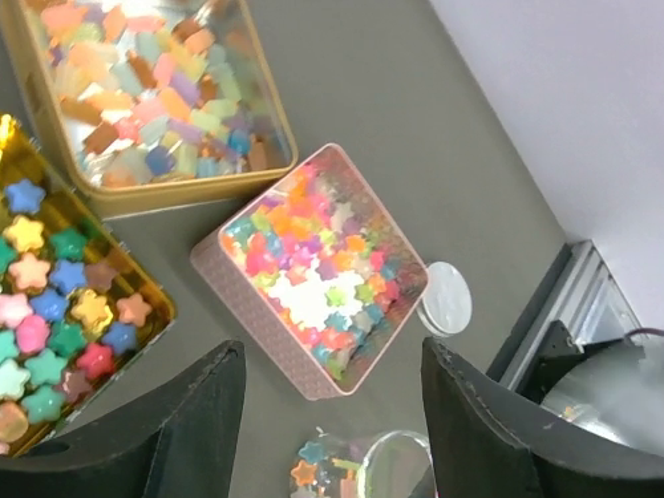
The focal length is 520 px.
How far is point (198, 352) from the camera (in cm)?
40.7
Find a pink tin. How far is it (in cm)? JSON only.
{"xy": [282, 330], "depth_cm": 40.7}
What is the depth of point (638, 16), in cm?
65.3
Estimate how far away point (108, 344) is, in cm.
35.2
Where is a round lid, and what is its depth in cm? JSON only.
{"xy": [446, 300], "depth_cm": 59.0}
